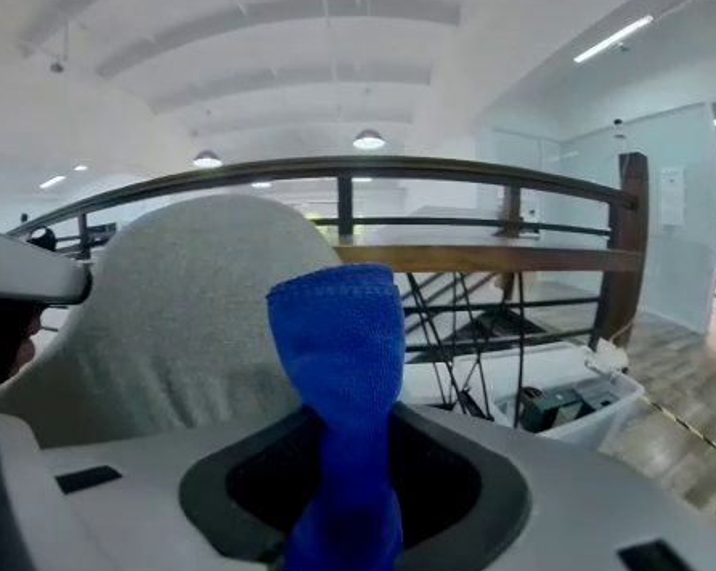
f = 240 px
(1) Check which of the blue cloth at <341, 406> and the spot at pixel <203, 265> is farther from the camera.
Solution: The spot at pixel <203, 265>, I'd say.
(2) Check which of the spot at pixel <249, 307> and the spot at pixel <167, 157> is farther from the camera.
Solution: The spot at pixel <167, 157>, I'd say.
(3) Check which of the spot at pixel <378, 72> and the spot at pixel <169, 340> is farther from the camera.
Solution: The spot at pixel <378, 72>, I'd say.
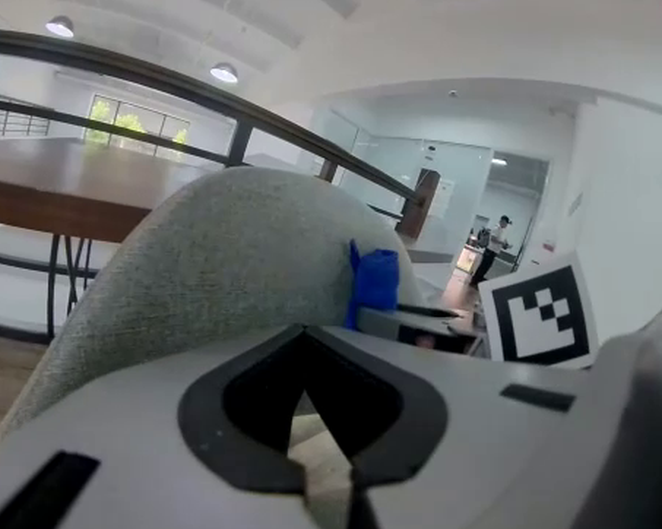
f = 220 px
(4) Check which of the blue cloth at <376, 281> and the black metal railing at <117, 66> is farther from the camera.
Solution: The black metal railing, I'd say.
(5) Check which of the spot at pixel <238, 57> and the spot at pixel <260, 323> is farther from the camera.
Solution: The spot at pixel <238, 57>, I'd say.
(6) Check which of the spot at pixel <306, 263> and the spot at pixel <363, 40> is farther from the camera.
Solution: The spot at pixel <363, 40>, I'd say.
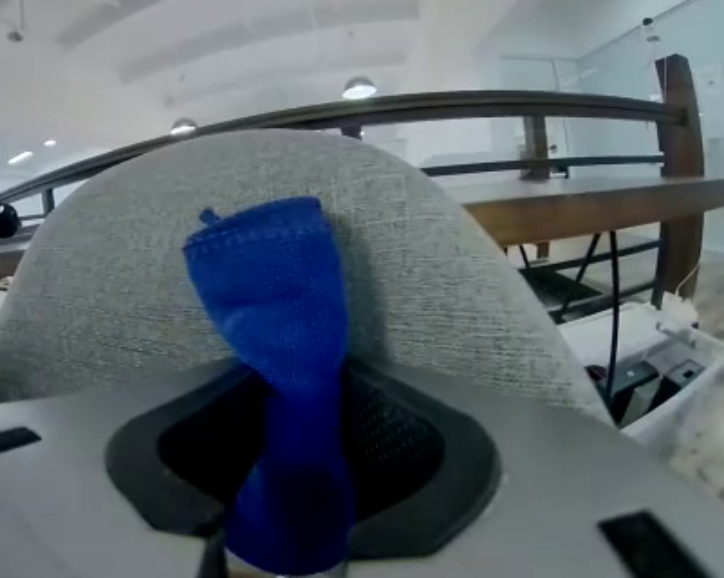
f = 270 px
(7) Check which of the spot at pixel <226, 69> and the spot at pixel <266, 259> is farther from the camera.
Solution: The spot at pixel <226, 69>, I'd say.
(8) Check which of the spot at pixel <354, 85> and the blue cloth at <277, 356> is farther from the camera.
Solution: The spot at pixel <354, 85>, I'd say.
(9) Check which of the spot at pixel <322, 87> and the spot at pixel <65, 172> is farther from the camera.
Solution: The spot at pixel <322, 87>, I'd say.
